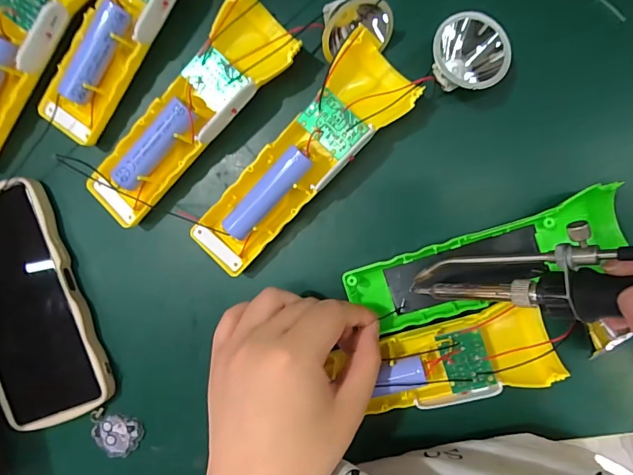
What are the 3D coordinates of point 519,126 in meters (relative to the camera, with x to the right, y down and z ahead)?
(0.247, -0.135, 0.516)

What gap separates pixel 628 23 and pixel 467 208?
0.794ft

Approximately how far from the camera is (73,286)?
0.29 metres

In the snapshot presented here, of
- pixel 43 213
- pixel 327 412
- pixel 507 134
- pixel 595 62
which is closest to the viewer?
pixel 327 412

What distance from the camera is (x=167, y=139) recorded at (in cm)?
25.8

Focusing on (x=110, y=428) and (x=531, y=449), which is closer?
(x=531, y=449)

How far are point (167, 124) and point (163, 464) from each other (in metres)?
0.23

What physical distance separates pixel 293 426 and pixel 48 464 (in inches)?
9.13

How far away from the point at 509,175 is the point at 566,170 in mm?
61

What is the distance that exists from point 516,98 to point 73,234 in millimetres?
503

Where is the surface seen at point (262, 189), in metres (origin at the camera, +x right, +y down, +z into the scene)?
(-0.032, -0.028, 0.252)

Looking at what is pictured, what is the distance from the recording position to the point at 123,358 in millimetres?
304

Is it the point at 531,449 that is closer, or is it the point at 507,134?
the point at 531,449

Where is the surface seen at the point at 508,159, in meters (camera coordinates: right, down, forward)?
(0.236, -0.096, 0.521)

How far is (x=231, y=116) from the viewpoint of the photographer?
26.2cm

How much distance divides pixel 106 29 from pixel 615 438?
424mm

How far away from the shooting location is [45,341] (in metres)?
0.33

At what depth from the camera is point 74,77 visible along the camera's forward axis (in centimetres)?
26.4

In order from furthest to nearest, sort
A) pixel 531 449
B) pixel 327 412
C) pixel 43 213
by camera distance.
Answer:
pixel 43 213, pixel 531 449, pixel 327 412

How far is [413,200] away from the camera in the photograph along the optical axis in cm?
55.0

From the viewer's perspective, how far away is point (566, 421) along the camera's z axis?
0.27 metres

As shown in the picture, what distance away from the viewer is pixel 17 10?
268mm

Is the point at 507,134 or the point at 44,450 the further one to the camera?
the point at 507,134
